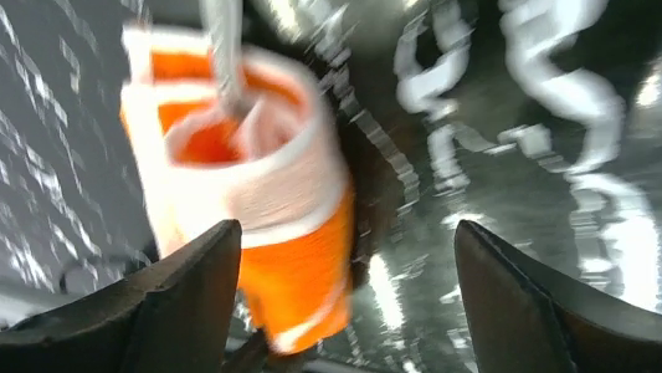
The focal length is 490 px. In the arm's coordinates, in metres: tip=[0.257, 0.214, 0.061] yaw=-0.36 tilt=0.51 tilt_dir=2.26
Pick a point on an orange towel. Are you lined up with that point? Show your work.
Orange towel: pixel (271, 173)
Going straight down, the gripper lands at: (405, 149)
Offset right in the image ≈ -0.029 m
Offset up in the image ≈ 0.011 m (as if seen from straight overhead; perspective puts the point's pixel below the landing spot)
Image right, in the arm's axes = (cos(yaw), sin(yaw)) = (cos(-0.36), sin(-0.36)) = (0.936, -0.352)
Image up, in the arm's axes = (-sin(yaw), cos(yaw)) = (0.352, 0.936)
Move = offset right × image right + offset up × image up = -0.029 × (0.936, -0.352) + 0.011 × (0.352, 0.936) = (-0.023, 0.021) m
Target = tip + move = (0.257, 0.214) + (-0.023, 0.021) = (0.234, 0.235) m
Distance to move = √((-0.023)² + 0.021²) = 0.031 m
Lined up (within 0.02 m)? 0.031 ≥ 0.02, so no
